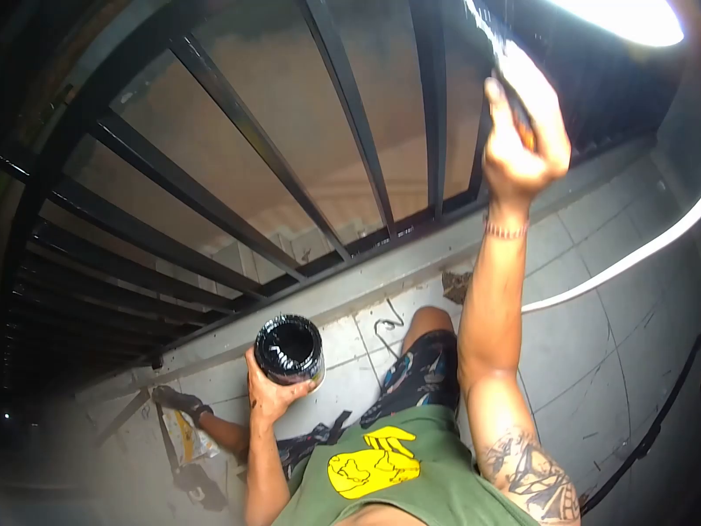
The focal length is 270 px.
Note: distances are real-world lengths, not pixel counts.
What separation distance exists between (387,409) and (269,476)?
0.942ft

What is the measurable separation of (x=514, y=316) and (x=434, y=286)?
540mm

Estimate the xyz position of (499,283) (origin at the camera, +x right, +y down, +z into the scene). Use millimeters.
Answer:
(145, 19, 233)

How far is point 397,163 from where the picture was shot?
50.26 inches

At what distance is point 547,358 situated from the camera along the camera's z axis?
61.4 cm

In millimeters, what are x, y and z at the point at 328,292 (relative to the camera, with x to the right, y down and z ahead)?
(-58, 77, 712)

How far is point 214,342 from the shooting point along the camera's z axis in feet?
2.462

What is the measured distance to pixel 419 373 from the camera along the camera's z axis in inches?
20.97

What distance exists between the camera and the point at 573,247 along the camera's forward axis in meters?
0.692

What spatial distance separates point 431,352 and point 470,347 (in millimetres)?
297

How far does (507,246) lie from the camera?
0.215m

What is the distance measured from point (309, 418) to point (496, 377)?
0.664 m

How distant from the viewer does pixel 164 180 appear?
0.227 m

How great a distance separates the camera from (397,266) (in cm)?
69.1

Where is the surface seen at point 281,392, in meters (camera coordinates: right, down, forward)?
(-0.101, 0.192, 0.359)

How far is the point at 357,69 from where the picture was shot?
3.196ft
